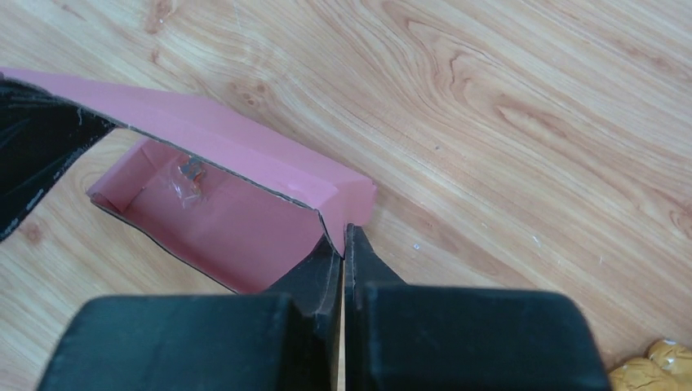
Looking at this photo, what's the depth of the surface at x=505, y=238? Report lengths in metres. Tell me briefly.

The depth of the surface at x=505, y=238 is 0.219 m.

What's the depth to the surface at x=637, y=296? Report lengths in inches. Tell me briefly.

The z-distance from the camera to the surface at x=637, y=296 is 8.4 in.

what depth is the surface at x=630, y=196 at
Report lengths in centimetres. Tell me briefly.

From the viewpoint of this photo, the surface at x=630, y=196 is 21.9 cm away.

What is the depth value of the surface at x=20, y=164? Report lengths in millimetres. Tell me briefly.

The z-distance from the camera to the surface at x=20, y=164 is 131 mm.

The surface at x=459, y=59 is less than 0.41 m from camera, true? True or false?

true

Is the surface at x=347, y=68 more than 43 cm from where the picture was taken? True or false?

false

